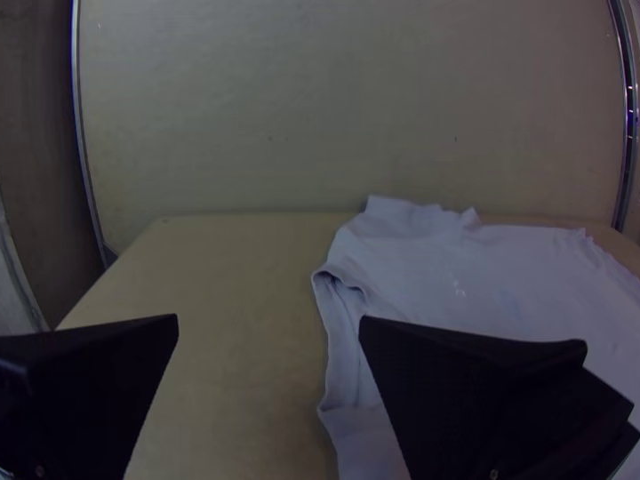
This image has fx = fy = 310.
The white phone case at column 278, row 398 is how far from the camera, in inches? Not in the image
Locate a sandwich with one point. Not found
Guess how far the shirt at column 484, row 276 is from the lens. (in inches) 13.6 inches
